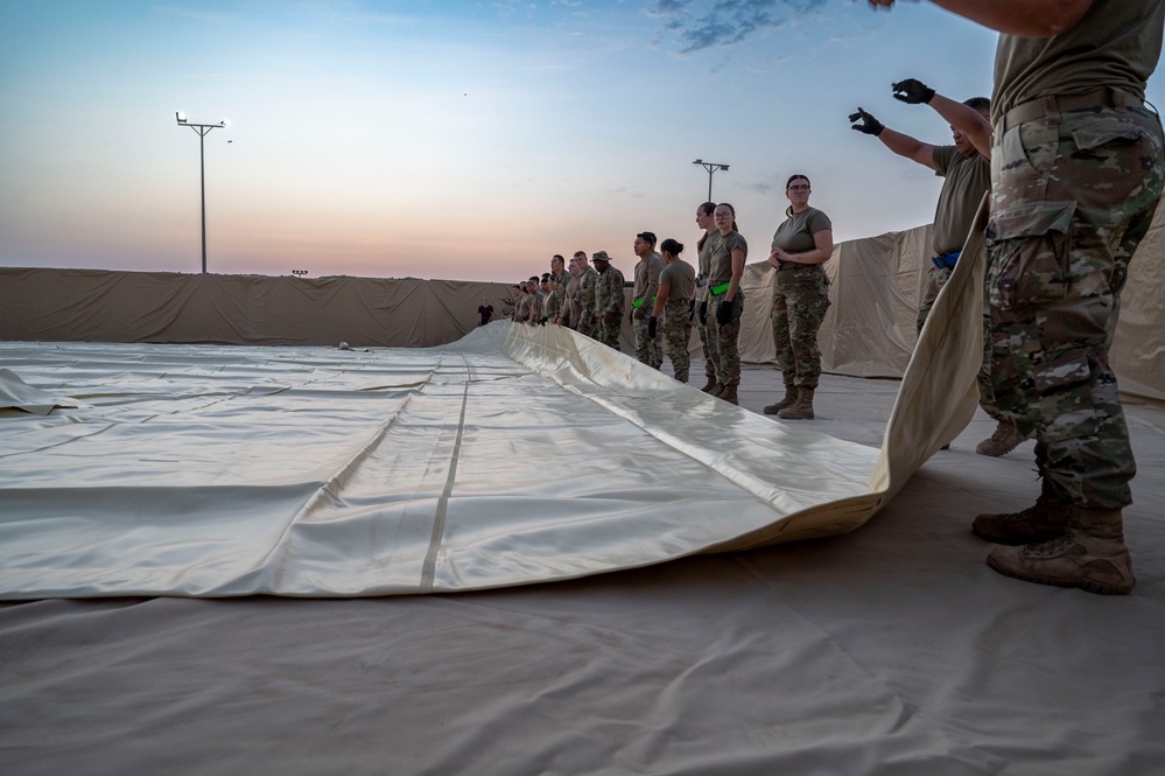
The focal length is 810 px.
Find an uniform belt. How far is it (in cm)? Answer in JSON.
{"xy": [1067, 105], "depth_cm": 175.4}
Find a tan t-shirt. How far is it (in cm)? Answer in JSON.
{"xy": [958, 196], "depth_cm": 317.4}
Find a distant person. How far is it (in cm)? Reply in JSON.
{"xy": [799, 298], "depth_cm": 470.2}
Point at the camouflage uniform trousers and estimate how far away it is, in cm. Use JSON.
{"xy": [799, 322], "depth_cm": 470.2}
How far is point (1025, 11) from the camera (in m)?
1.67
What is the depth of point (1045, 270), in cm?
173.4
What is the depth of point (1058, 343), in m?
1.75
